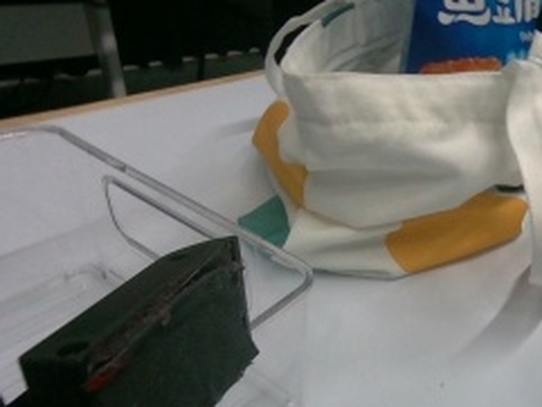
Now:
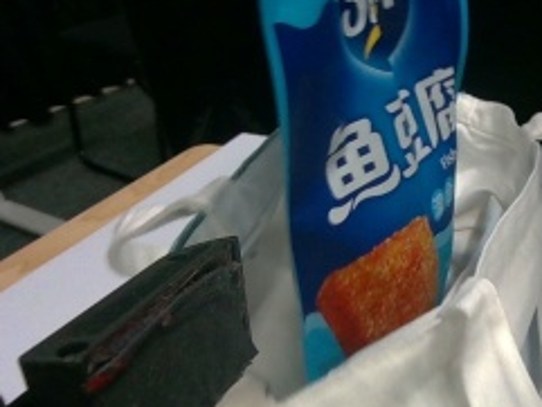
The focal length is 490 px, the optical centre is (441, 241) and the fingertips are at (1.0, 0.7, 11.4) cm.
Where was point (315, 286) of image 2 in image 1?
[417, 64]
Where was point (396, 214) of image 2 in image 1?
[481, 45]
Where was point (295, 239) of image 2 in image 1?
[414, 15]
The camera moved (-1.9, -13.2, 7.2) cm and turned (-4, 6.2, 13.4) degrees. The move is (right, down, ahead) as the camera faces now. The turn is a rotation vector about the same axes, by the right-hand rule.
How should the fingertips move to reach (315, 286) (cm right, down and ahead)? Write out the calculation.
In image 1: (417, 64)
Lens distortion: small
Without the rotation = (417, 64) rotated by (4, -6.2, -13.4) degrees = (316, 39)
Shift in y = 39 - 286 = -247 px
Pixels from centre = 39 - 241 = -202 px
Depth = (focal length · move down - pixels from centre · move ahead) / shift = (490 · (-13.2) - (-202) · 7.2) / (-247) = (-6468 - (-1454.4)) / (-247) = -5013.6 / (-247) = 20.3 cm
Right of the camera = (x - centre x) · depth / focal length = (315 - 441) · 20.3 / 490 = -5.2 cm
Down from the camera = (y - centre y) · depth / focal length = (286 - 241) · 20.3 / 490 = 1.9 cm
Offset = (right, down, depth) - fingertips = (-5.2, 1.9, 20.3) - (1.0, 0.7, 11.4) = (-6.2, 1.2, 8.9) cm
If I closed now, would that point be between the fingertips? no
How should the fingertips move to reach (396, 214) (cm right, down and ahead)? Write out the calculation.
In image 1: (481, 45)
Lens distortion: small
Without the rotation = (481, 45) rotated by (4, -6.2, -13.4) degrees = (377, 6)
Shift in y = 6 - 214 = -208 px
Pixels from centre = 6 - 241 = -235 px
Depth = (focal length · move down - pixels from centre · move ahead) / shift = (490 · (-13.2) - (-235) · 7.2) / (-208) = (-6468 - (-1692)) / (-208) = -4776 / (-208) = 23.0 cm
Right of the camera = (x - centre x) · depth / focal length = (396 - 441) · 23.0 / 490 = -2.1 cm
Down from the camera = (y - centre y) · depth / focal length = (214 - 241) · 23.0 / 490 = -1.3 cm
Offset = (right, down, depth) - fingertips = (-2.1, -1.3, 23.0) - (1.0, 0.7, 11.4) = (-3.1, -2.0, 11.6) cm
If I closed now, would that point be between the fingertips? no
